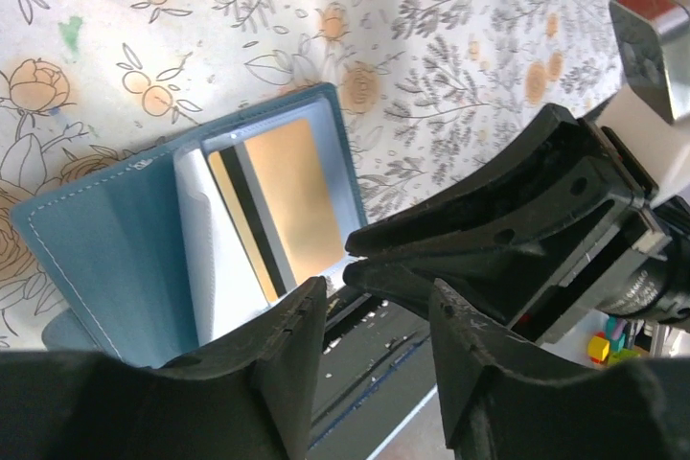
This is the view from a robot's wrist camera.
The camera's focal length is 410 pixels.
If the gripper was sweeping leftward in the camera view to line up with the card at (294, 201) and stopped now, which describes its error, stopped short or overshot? stopped short
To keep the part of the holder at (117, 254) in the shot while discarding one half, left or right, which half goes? right
